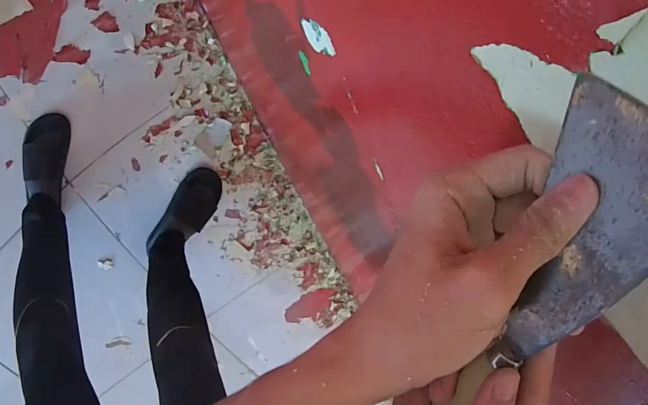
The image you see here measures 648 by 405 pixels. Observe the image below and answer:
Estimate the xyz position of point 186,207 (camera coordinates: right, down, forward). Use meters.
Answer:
(-0.338, 0.004, 0.974)

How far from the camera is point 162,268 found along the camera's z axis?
0.884 metres

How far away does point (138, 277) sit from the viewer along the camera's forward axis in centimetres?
102.2

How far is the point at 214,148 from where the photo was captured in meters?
0.983

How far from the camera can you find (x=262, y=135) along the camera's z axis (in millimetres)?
1012

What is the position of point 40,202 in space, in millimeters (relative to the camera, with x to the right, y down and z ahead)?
(-636, -29, 762)

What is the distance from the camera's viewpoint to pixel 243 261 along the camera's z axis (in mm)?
1185

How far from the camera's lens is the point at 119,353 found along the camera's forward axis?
1094mm

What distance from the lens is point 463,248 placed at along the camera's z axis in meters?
0.147

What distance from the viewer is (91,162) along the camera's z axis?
2.831 feet

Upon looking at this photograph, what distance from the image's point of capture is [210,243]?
1.105 m

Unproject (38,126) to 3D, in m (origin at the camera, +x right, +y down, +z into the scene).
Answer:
(-0.645, -0.198, 0.754)
